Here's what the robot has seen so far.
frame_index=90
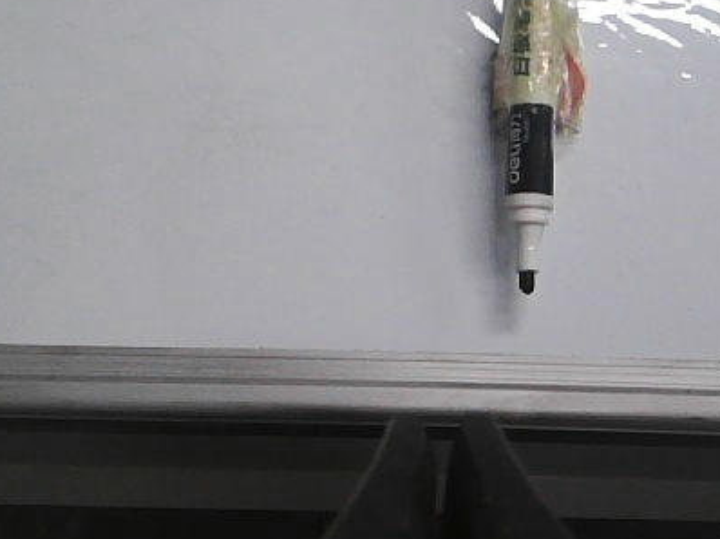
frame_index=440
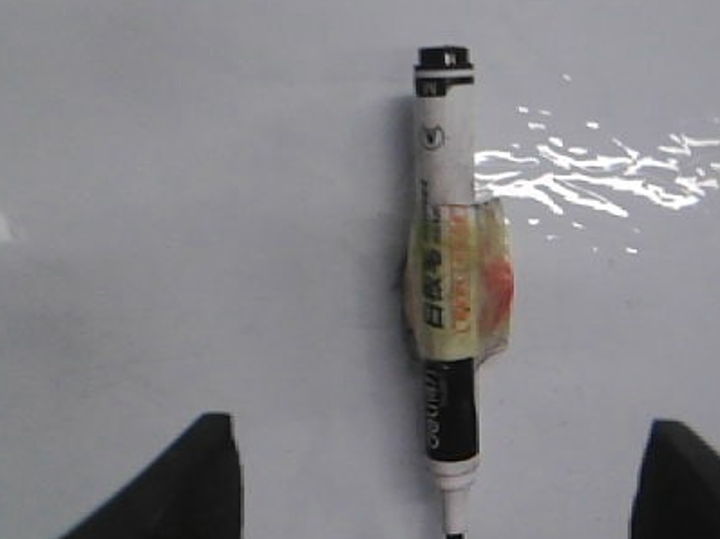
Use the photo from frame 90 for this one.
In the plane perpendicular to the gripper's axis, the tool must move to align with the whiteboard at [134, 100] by 3.9 inches to the left and 0.3 inches up.
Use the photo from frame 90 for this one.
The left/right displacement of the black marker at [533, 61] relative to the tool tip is 1.2 inches to the right.
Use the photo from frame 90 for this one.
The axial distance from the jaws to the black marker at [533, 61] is 7.0 inches.
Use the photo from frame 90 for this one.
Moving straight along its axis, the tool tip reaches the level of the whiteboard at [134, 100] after 7.7 inches.
